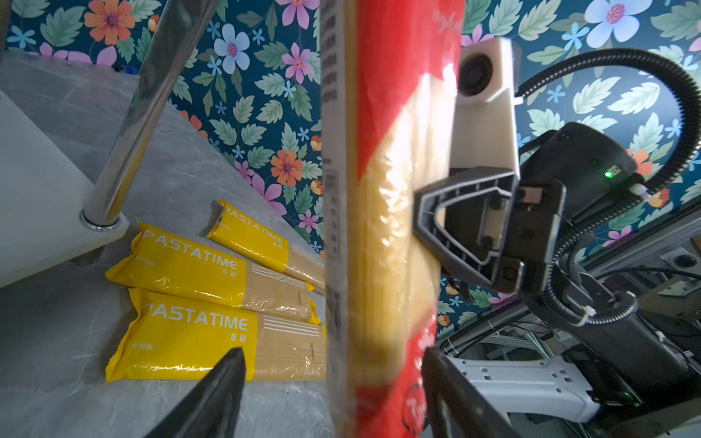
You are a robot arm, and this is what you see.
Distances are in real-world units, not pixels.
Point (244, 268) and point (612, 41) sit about 72 cm from each other.
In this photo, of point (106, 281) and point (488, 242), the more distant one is point (106, 281).
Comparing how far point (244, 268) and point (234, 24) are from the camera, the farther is point (234, 24).
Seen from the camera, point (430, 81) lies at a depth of 9 cm.
